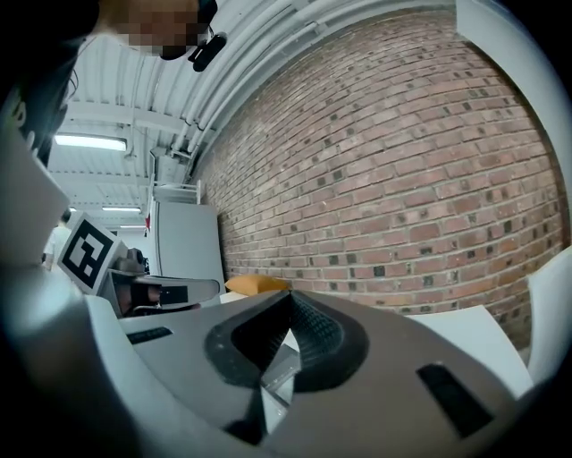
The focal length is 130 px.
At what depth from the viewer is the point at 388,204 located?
1.368ft

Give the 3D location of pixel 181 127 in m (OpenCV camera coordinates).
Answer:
(-1.463, -1.339, 1.302)

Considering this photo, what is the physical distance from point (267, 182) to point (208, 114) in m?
1.179

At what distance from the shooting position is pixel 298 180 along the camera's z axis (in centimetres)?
66.1

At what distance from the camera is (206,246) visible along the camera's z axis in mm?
1015

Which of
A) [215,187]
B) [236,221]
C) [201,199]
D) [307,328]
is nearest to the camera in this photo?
[307,328]

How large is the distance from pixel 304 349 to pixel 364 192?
1.725 ft

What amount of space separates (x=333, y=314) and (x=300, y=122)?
2.811 ft

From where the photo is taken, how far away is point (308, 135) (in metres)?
0.618

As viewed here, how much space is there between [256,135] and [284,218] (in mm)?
707

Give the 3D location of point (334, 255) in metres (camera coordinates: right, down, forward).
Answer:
(0.193, 0.126, 0.548)

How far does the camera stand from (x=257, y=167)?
86.9 cm

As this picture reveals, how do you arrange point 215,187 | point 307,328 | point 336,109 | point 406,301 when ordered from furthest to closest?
point 215,187, point 336,109, point 406,301, point 307,328

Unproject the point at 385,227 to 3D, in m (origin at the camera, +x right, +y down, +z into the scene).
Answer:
(0.346, 0.007, 0.424)

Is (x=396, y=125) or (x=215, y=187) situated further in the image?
(x=215, y=187)

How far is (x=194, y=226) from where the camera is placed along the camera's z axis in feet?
3.152

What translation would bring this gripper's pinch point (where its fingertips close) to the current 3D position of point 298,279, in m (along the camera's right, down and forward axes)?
(0.053, 0.225, 0.559)

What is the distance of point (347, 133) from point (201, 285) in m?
0.693

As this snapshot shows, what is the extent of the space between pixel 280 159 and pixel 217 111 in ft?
3.538

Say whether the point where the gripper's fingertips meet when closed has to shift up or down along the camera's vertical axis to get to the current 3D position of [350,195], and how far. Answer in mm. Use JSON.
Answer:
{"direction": "up", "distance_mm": 173}

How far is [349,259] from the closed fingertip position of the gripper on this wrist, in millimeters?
480

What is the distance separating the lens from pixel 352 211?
0.500 metres

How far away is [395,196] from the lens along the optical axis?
1.312ft

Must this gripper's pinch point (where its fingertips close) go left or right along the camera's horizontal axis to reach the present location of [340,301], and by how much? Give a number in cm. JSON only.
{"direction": "right", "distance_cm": 4.3}

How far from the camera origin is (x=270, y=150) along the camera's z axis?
79.4 centimetres

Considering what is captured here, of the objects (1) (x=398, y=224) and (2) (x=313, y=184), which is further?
(2) (x=313, y=184)

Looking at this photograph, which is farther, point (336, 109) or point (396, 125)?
point (336, 109)
